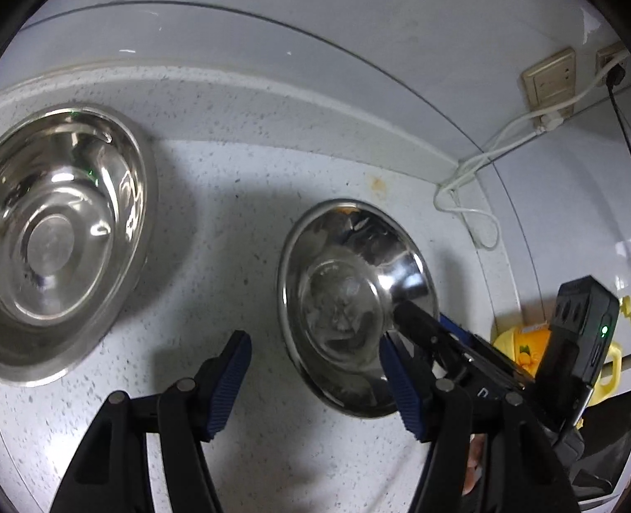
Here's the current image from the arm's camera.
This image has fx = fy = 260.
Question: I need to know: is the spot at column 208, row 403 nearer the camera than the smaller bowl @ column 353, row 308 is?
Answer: yes

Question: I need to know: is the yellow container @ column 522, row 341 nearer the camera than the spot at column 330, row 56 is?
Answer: no

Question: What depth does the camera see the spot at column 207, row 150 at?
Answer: 13.9 centimetres

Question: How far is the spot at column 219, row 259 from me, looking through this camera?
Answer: 12.4 centimetres

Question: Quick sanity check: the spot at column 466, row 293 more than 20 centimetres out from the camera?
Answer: yes

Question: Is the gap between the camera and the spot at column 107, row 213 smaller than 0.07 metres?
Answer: no

